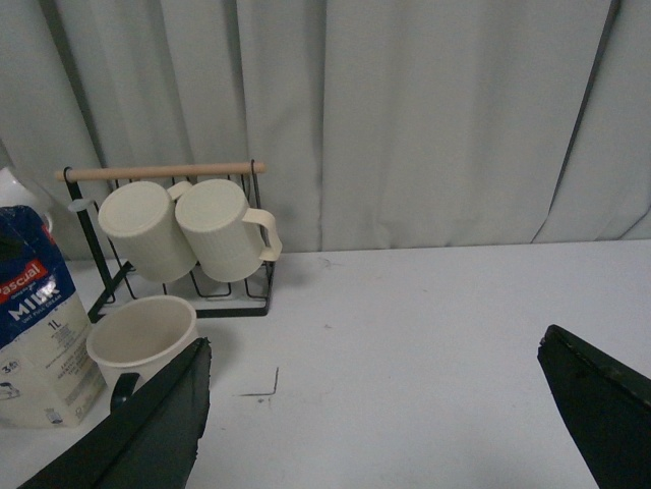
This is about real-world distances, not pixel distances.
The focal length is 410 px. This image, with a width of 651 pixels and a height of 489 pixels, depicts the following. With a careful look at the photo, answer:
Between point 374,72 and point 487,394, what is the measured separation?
1.193ft

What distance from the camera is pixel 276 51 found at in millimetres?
444

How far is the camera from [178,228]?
17.12 inches

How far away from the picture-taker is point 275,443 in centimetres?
35.8

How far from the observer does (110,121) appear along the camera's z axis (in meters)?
0.508

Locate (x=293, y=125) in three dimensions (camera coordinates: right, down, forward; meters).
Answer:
(-0.040, -0.153, 0.502)

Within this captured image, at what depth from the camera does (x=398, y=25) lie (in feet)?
1.423

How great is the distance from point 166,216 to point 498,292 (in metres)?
0.421

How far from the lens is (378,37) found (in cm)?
43.6

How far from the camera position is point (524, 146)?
0.526 meters

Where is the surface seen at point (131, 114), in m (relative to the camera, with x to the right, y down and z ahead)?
(-0.230, -0.160, 0.476)

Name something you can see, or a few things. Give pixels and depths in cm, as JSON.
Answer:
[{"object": "cup", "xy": [142, 336], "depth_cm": 41.4}, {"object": "milk", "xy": [36, 321], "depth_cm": 33.1}]

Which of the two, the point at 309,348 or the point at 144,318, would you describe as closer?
the point at 144,318

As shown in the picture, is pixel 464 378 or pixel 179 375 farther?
pixel 464 378

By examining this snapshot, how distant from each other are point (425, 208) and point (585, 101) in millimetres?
237

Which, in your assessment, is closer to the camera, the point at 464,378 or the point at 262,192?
the point at 464,378

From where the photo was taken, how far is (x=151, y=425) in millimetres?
71

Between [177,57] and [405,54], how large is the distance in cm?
25.2
